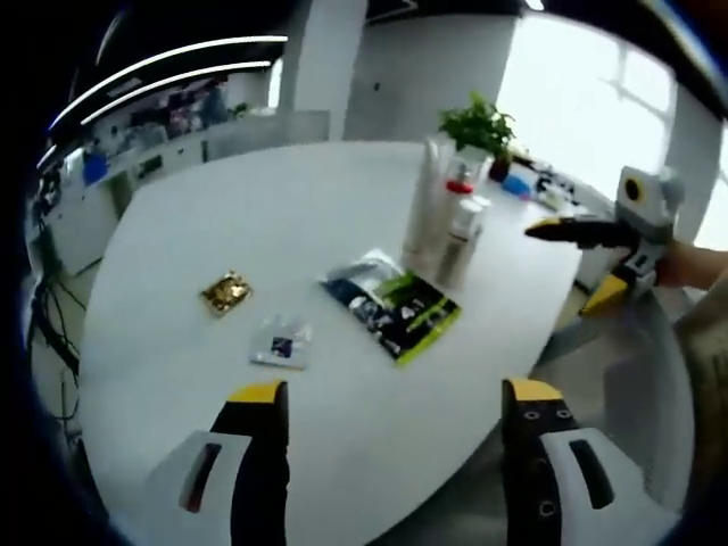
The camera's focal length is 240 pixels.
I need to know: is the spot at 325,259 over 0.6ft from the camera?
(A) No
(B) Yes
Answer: (B)
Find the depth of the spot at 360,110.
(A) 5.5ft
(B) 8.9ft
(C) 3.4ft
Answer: (B)
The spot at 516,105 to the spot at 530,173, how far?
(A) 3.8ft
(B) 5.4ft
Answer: (B)
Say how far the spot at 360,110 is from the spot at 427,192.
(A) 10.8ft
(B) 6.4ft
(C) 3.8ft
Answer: (A)
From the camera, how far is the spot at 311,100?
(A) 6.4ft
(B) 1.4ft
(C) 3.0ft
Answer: (A)
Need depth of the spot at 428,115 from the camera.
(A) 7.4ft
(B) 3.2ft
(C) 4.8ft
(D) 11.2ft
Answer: (A)
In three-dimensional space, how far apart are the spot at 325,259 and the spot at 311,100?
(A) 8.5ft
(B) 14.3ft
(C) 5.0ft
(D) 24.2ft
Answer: (A)
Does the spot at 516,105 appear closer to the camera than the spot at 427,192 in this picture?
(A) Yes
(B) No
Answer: (B)
